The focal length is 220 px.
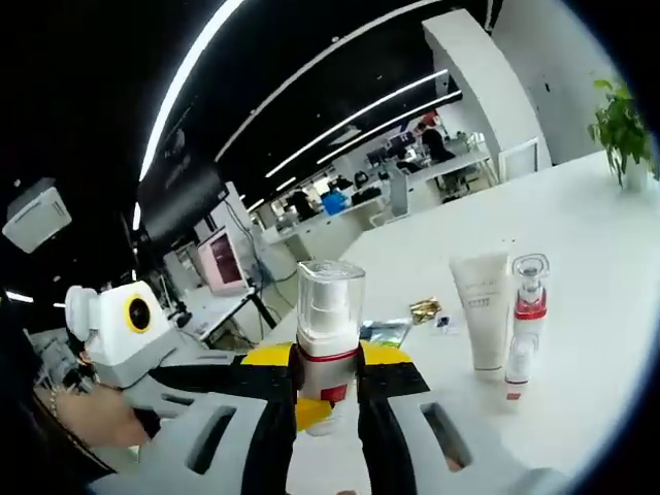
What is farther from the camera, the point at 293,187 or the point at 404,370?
the point at 293,187

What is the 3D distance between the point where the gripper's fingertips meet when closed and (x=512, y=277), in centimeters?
15.8

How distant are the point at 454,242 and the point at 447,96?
502.7 cm

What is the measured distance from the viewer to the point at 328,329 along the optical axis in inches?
3.63

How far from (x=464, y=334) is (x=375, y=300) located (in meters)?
0.276

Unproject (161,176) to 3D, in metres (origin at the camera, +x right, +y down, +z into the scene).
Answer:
(-0.640, -0.277, 0.631)

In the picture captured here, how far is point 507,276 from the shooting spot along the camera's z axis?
0.143m

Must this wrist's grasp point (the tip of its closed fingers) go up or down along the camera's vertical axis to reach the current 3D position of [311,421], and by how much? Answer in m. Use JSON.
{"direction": "down", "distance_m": 0.037}

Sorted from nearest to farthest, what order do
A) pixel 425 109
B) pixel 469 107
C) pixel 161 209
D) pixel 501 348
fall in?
pixel 501 348 < pixel 161 209 < pixel 469 107 < pixel 425 109

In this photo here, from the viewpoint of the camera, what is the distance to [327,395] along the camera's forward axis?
3.81 inches

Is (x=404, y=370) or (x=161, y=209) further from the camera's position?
(x=161, y=209)

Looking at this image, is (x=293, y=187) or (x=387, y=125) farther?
(x=293, y=187)

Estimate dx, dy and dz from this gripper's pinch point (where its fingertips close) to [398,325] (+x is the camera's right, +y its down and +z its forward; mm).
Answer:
(134, 102, 281)

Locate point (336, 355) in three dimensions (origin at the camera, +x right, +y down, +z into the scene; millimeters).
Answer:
(5, 50, 94)

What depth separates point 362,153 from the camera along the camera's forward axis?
475.4 centimetres

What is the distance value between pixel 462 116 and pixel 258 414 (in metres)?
5.686

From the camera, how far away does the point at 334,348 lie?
0.094 meters

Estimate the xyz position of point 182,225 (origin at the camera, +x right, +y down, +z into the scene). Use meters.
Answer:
(-0.530, -0.084, 0.669)

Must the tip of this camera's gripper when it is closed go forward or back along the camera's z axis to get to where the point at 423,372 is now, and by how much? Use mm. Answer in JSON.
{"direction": "forward", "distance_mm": 145}

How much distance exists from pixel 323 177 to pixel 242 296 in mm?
4684

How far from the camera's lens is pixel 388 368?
8.0 cm

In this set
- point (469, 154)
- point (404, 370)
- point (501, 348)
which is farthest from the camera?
point (469, 154)

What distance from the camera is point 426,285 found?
19.14 inches

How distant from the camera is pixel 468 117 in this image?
141.08 inches

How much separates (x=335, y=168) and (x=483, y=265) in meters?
5.201

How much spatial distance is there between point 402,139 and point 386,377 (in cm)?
529.3

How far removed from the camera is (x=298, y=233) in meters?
3.226
